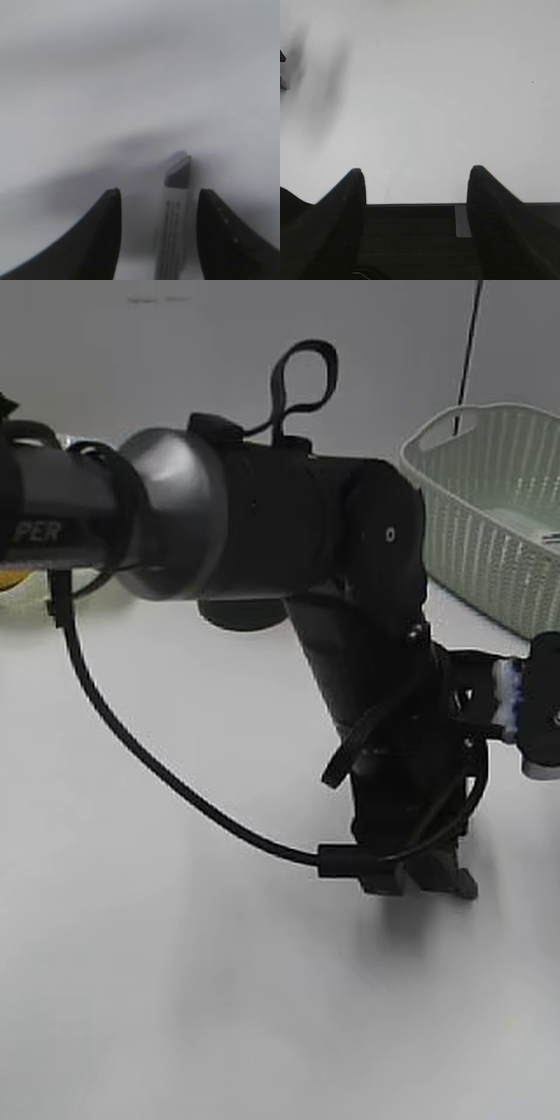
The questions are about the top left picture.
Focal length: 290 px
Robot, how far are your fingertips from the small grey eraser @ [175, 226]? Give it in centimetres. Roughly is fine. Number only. 1
